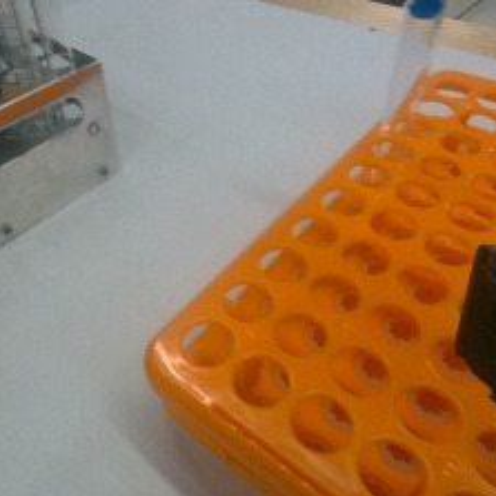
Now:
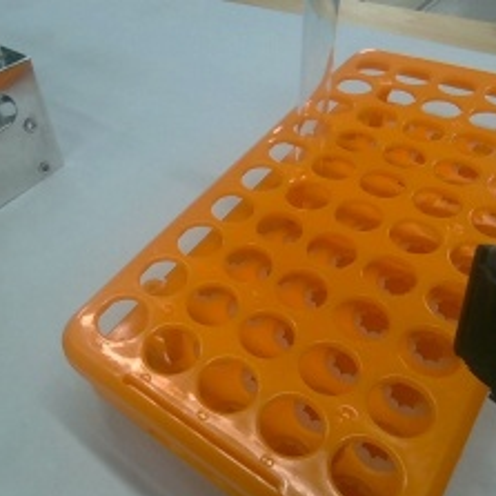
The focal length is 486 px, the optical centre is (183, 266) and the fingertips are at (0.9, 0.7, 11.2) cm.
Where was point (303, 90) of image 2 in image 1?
[387, 112]
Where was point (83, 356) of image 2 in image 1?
[167, 380]
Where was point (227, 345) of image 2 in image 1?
[319, 380]
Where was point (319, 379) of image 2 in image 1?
[416, 423]
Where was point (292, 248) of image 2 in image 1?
[380, 279]
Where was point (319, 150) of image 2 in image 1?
[401, 175]
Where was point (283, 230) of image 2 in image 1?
[370, 259]
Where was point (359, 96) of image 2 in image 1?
[440, 120]
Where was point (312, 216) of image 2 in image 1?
[399, 247]
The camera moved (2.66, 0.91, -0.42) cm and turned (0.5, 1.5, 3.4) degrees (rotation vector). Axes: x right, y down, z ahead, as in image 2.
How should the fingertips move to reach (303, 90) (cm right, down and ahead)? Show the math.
Match in image 1: (387, 112)
Lens distortion: small
Without the rotation = (387, 112) rotated by (-0.5, -1.5, -3.4) degrees = (362, 107)
Parallax in x = 362 - 303 = 59 px
Pixels from centre = 362 - 183 = 179 px
Depth = (focal length · move right - pixels from centre · move ahead) / parallax = (486 · 2.66 - 179 · (-0.42)) / 59 = (1292.76 - (-75.18)) / 59 = 1367.94 / 59 = 23.2 cm
Right of the camera = (x - centre x) · depth / focal length = (303 - 183) · 23.2 / 486 = 5.7 cm
Down from the camera = (y - centre y) · depth / focal length = (90 - 266) · 23.2 / 486 = -8.4 cm
From the fingertips = (right, down, depth) - fingertips = (5.7, -8.4, 23.2) - (0.9, 0.7, 11.2) = (4.8, -9.1, 12.0) cm
Between the fingers? no
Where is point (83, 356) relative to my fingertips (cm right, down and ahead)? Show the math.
Match in image 1: (167, 380)
Lens distortion: small
Without the rotation = (167, 380) rotated by (-0.5, -1.5, -3.4) degrees = (161, 386)
Parallax in x = 161 - 83 = 78 px
Pixels from centre = 161 - 183 = -22 px
Depth = (focal length · move right - pixels from centre · move ahead) / parallax = (486 · 2.66 - (-22) · (-0.42)) / 78 = (1292.76 - 9.24) / 78 = 1283.52 / 78 = 16.5 cm
Right of the camera = (x - centre x) · depth / focal length = (83 - 183) · 16.5 / 486 = -3.4 cm
Down from the camera = (y - centre y) · depth / focal length = (356 - 266) · 16.5 / 486 = 3.1 cm
From the fingertips = (right, down, depth) - fingertips = (-3.4, 3.1, 16.5) - (0.9, 0.7, 11.2) = (-4.3, 2.4, 5.3) cm
Between the fingers? no
